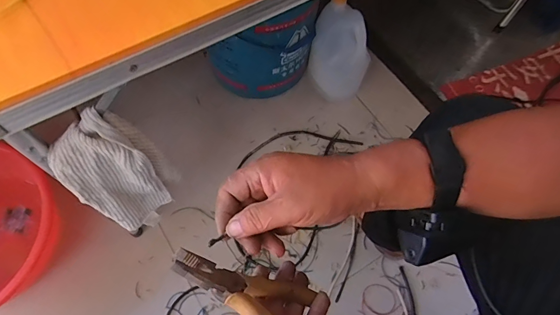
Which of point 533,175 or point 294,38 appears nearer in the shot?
point 533,175

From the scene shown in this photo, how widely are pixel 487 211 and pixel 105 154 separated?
418 millimetres

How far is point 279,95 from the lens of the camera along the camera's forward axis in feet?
3.006

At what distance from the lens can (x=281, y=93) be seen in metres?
0.913

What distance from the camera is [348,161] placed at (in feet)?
0.986

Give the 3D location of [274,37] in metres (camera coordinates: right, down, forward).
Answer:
(-0.013, -0.242, 0.740)

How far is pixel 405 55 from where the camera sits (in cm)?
98.1

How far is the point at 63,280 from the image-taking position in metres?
0.790

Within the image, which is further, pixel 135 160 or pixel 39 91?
pixel 135 160

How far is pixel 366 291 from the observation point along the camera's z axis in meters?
0.757

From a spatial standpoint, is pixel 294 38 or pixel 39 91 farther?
pixel 294 38

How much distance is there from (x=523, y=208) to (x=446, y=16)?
88.4 cm

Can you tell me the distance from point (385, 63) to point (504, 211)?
717 millimetres

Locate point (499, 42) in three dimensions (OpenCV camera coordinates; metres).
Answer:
(0.594, -0.309, 1.017)

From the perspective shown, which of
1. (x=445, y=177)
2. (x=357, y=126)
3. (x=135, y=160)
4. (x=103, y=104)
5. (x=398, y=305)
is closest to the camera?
(x=445, y=177)

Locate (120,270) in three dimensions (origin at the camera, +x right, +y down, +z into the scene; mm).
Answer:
(-361, 254, 778)

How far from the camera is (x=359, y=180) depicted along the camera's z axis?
0.293 metres

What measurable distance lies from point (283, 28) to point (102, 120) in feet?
1.467

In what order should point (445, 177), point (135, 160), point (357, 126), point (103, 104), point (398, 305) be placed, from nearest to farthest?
point (445, 177)
point (103, 104)
point (135, 160)
point (398, 305)
point (357, 126)

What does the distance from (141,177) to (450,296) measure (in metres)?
0.656

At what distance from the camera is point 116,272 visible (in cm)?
77.6

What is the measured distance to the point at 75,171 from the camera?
431 mm

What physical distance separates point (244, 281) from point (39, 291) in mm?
722
